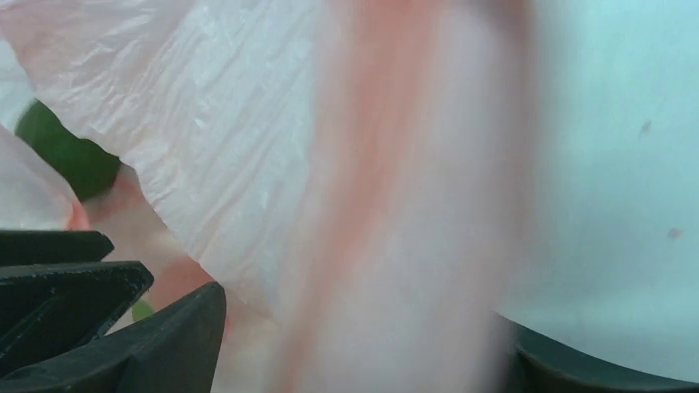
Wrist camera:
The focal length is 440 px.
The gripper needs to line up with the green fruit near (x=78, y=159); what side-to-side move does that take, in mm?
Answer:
left: 180
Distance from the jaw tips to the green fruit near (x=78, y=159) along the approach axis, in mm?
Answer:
159
